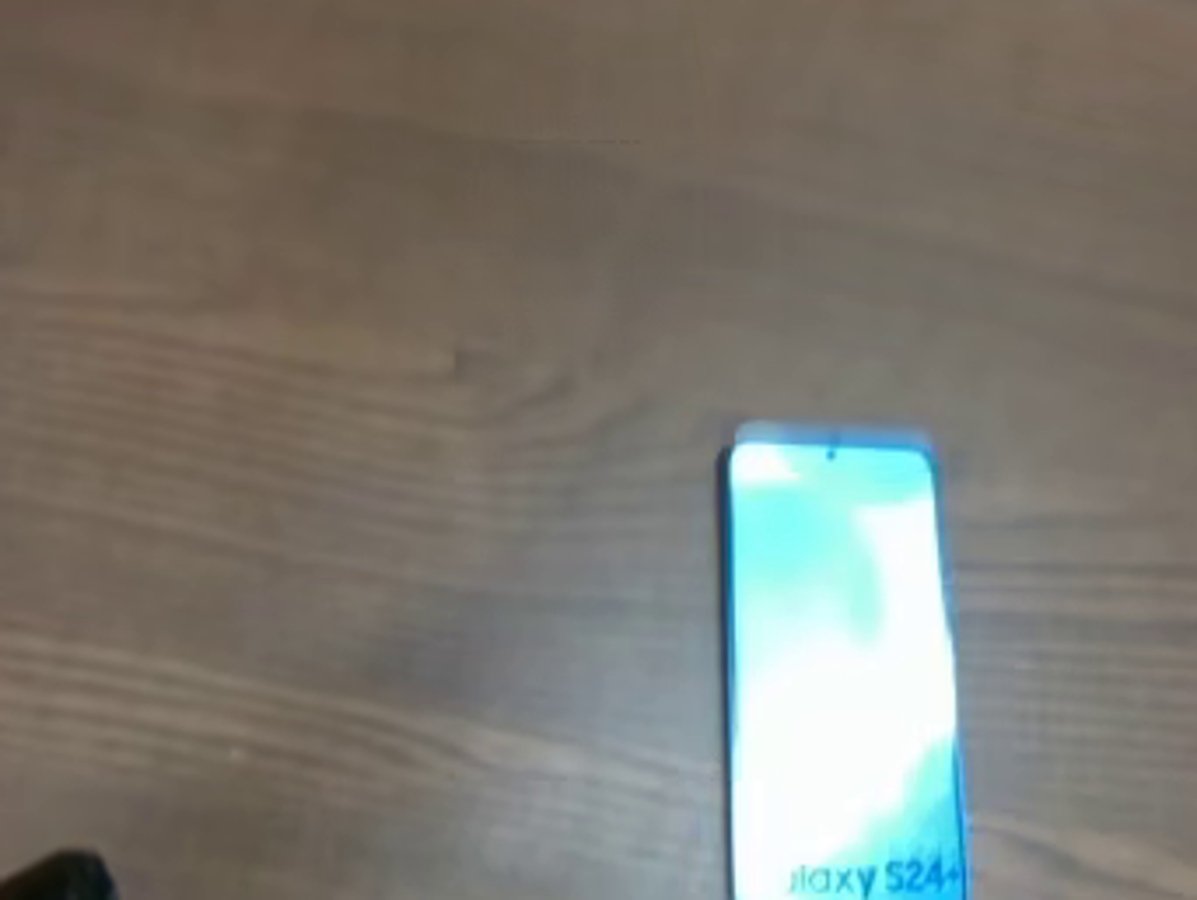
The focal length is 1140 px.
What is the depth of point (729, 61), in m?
0.446
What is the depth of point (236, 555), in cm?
36.1
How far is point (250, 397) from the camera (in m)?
0.377
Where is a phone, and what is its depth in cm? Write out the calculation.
Location: (845, 775)
Endpoints: (730, 675), (954, 670)
Apparent span = sqrt((954 - 730)**2 + (675 - 670)**2) = 224 px
Physical span ~ 7.5 cm
Distance from the camera = focal length * physical span / apparent span = 1140 * 7.5 / 224 = 38.2 cm
